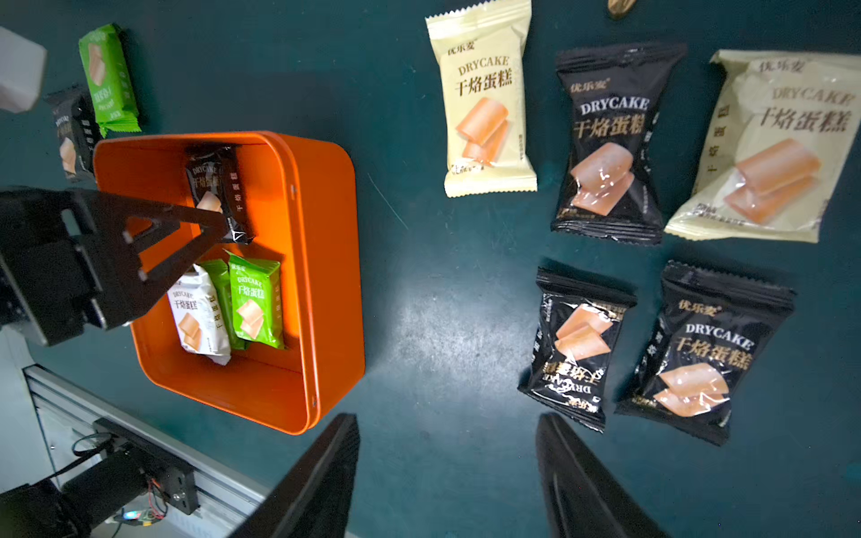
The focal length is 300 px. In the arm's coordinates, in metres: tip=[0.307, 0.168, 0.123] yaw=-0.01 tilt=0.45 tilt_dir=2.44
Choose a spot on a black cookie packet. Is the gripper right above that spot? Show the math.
Black cookie packet: at (217, 191)
Going straight down, the gripper lands at: (505, 315)
Error right in the picture: about -0.230 m
Error up in the picture: about 0.077 m
Picture right, in the arm's axes = (cos(yaw), sin(yaw)) = (cos(-0.01), sin(-0.01)) = (1.000, -0.010)
Picture up, in the arm's axes = (-sin(yaw), cos(yaw)) = (0.010, 1.000)
Move = error right * picture right + error up * picture up = -0.230 * (1.000, -0.010) + 0.077 * (0.010, 1.000) = (-0.229, 0.079) m
Goal = tip + move = (0.307, 0.168) + (-0.229, 0.079) = (0.078, 0.247) m
Distance to move = sqrt((-0.229)^2 + 0.079^2) = 0.242 m
Lined up (within 0.02 m)? 0.242 >= 0.02, so no
